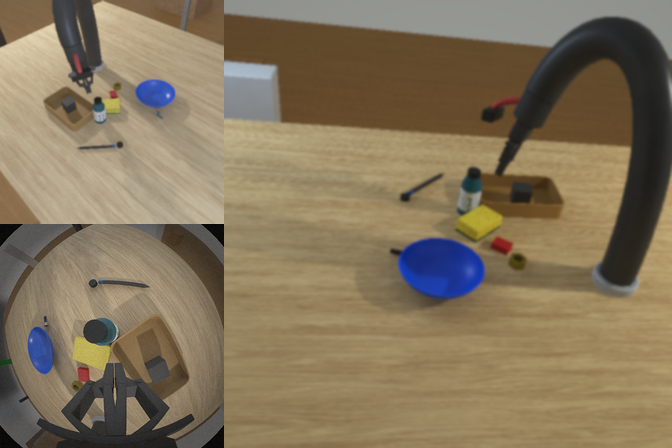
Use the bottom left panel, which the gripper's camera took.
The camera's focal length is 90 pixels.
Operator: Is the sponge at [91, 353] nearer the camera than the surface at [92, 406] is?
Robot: Yes.
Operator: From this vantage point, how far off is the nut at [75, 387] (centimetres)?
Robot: 23.3 centimetres.
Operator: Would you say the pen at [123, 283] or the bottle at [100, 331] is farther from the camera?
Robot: The pen.
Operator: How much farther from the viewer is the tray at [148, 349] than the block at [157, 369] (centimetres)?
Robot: 4.2 centimetres.
